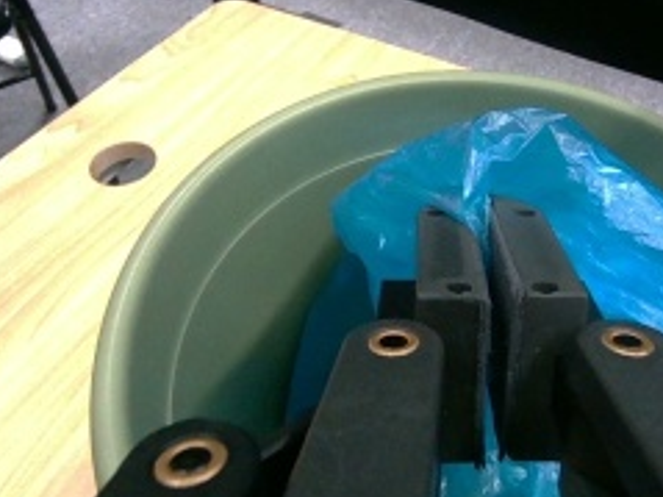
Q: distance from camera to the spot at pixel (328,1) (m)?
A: ~1.716 m.
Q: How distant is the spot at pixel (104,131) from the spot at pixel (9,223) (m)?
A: ~0.106 m.
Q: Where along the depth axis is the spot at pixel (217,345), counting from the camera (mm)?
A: ~215 mm.
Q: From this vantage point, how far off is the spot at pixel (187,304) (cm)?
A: ~19.8 cm.
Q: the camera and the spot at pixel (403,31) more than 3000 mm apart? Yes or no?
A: No.
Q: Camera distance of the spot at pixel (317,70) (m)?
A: ~0.566 m.
